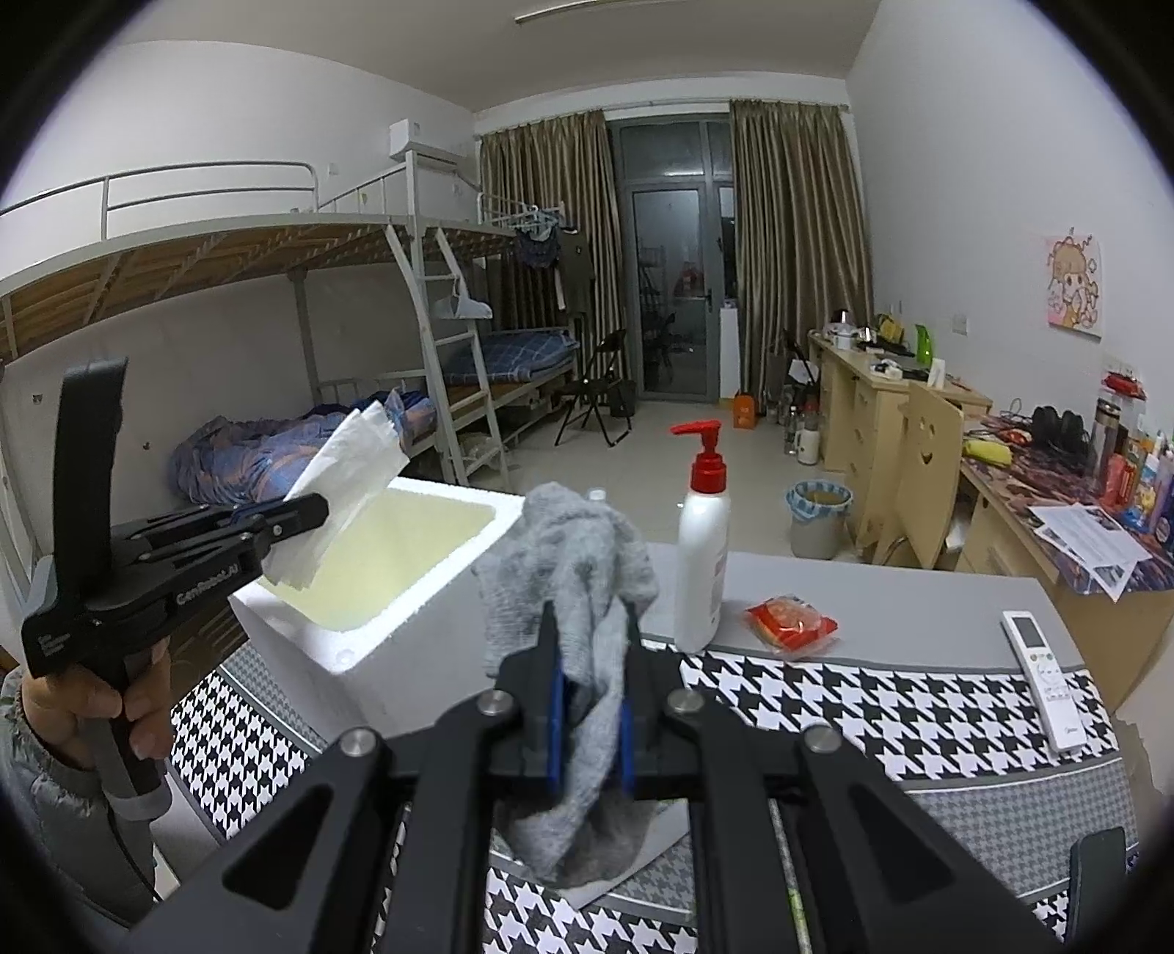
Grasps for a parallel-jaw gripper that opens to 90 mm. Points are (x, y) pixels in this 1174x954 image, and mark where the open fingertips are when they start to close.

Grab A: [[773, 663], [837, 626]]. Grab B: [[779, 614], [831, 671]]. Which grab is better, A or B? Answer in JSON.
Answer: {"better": "A", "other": "finger_hits_object"}

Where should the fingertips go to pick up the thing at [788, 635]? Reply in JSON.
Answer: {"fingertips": [[764, 652], [839, 630]]}

